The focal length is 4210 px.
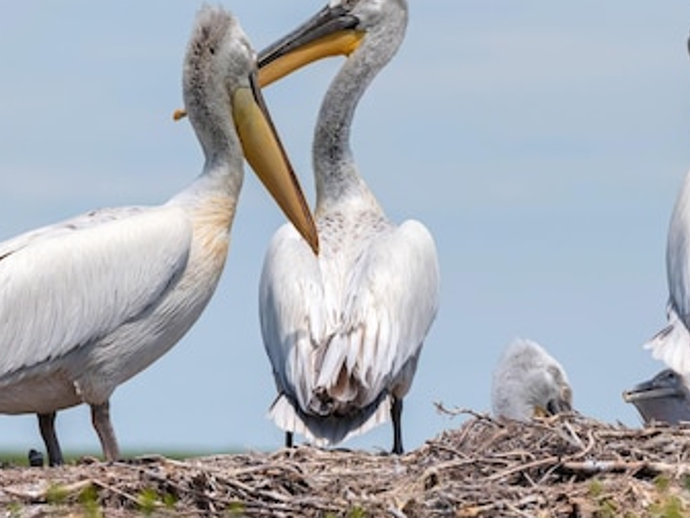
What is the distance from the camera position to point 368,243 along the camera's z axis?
2280 centimetres

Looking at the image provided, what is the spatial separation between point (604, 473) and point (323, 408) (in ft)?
13.6

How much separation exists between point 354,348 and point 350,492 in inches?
148

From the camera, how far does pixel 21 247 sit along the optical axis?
19.7 m

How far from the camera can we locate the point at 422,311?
22095mm

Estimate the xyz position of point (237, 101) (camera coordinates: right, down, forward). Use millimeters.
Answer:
(-558, -813, 21797)

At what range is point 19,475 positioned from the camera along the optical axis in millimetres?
18233

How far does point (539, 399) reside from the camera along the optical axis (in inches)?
870

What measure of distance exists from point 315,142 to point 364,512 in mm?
9246

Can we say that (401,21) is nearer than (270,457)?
No

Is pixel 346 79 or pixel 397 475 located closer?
pixel 397 475

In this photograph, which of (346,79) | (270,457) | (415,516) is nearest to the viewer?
(415,516)

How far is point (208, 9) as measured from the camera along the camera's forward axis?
21.6m

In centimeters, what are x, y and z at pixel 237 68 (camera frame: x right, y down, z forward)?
(-55, -97, 2159)

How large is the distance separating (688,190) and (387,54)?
18.1ft

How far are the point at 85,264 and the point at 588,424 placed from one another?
2.70m

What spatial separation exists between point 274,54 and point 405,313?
587 centimetres

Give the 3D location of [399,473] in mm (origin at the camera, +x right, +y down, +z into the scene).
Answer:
(234, 923, 18120)

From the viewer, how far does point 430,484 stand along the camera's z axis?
17150 mm

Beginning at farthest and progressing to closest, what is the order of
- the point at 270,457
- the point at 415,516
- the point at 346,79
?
the point at 346,79 > the point at 270,457 > the point at 415,516

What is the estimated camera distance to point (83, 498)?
17355 mm

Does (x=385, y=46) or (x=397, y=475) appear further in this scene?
(x=385, y=46)

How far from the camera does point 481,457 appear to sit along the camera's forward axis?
1747 cm
